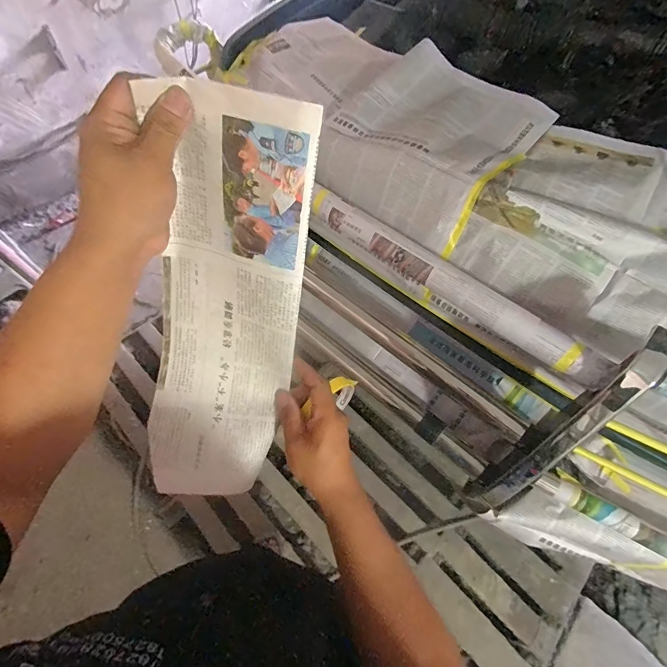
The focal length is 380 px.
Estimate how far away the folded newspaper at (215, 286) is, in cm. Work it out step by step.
Endpoints: (225, 83), (225, 494)
Physical span ≈ 37.2 cm
Span in pixels = 494 - 83 = 411 px
Depth = focal length * physical span / span in pixels = 380 * 37.2 / 411 = 34.4 cm
